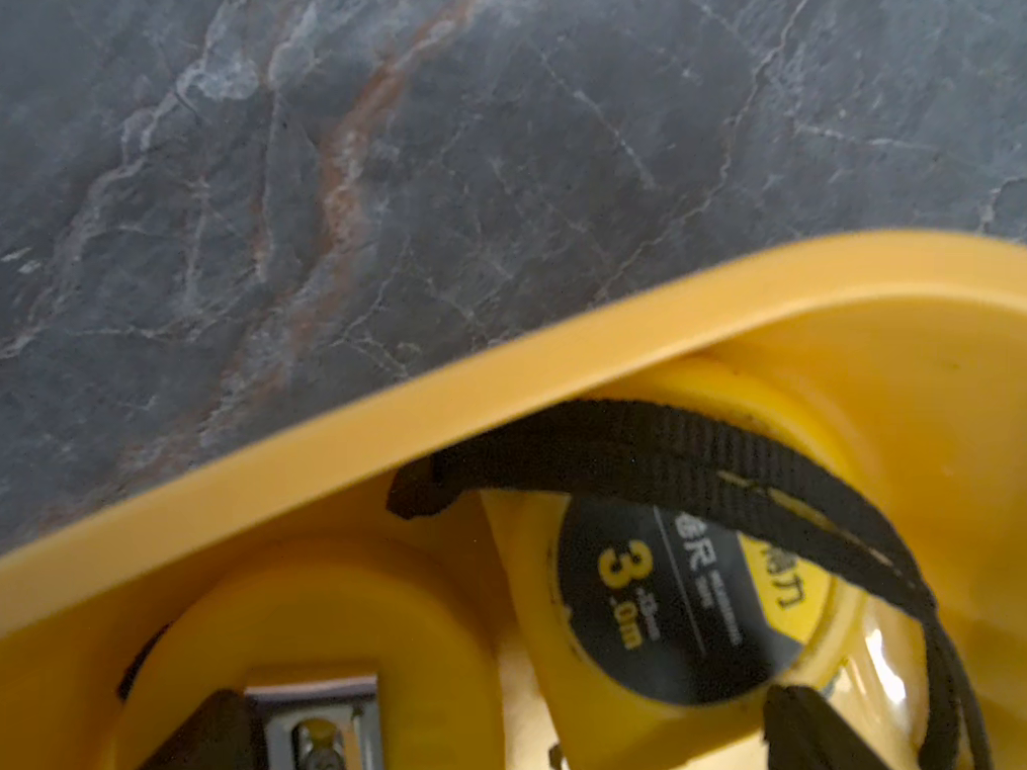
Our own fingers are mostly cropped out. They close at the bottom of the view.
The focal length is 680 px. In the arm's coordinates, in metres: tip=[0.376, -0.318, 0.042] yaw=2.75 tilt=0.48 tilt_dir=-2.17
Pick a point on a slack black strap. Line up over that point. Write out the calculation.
Slack black strap: pixel (650, 454)
Going straight down, the gripper lands at: (498, 712)
Offset right in the image ~ 0.018 m
Offset up in the image ~ 0.039 m
Image right, in the arm's axes = (cos(yaw), sin(yaw)) = (cos(2.75), sin(2.75)) = (-0.924, 0.382)
Image up, in the arm's axes = (-sin(yaw), cos(yaw)) = (-0.382, -0.924)
Move = offset right * image right + offset up * image up = 0.018 * (-0.924, 0.382) + 0.039 * (-0.382, -0.924) = (-0.032, -0.029) m
Goal = tip + move = (0.376, -0.318) + (-0.032, -0.029) = (0.344, -0.347) m
Length of the move = sqrt((-0.032)**2 + (-0.029)**2) = 0.043 m
Lined up already (within 0.02 m)? 0.043 >= 0.02, so no
